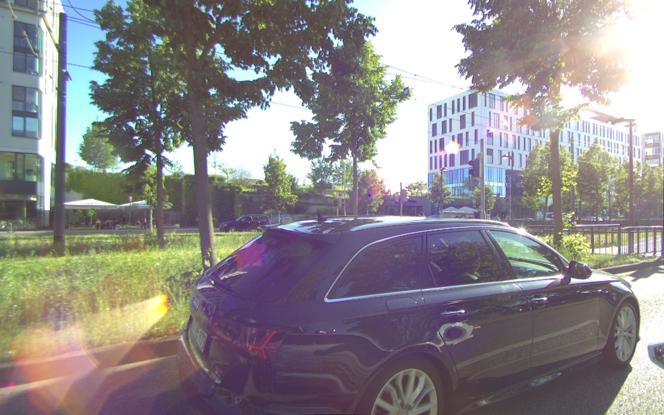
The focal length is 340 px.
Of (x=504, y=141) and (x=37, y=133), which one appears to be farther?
(x=504, y=141)

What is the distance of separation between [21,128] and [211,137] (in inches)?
1132

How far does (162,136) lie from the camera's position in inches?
642

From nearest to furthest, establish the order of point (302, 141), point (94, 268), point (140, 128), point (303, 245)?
point (303, 245) → point (94, 268) → point (140, 128) → point (302, 141)

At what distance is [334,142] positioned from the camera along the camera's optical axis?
789 inches

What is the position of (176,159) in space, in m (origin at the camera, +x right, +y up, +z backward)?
(-29.86, 9.10, -64.46)

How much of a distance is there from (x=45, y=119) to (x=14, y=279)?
39092mm

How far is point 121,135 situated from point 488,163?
65048 mm

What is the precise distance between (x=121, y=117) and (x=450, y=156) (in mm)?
65658

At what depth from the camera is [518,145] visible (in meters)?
70.9

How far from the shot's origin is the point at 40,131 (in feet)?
108

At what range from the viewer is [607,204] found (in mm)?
58698

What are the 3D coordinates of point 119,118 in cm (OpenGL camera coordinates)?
(-928, 379, -1469)

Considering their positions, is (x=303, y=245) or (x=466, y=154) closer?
(x=303, y=245)

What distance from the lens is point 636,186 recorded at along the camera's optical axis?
39.7m

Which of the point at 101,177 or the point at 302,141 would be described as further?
the point at 101,177

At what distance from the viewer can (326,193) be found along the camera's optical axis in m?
58.7

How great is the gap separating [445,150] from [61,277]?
72.3 m

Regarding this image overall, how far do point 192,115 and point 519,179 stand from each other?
3184 centimetres

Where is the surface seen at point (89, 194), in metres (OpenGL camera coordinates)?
(-31.26, 1.95, -43.35)

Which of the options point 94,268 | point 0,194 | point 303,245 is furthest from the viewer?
point 0,194

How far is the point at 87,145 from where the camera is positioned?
149ft

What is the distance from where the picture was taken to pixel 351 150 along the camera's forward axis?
19770 millimetres
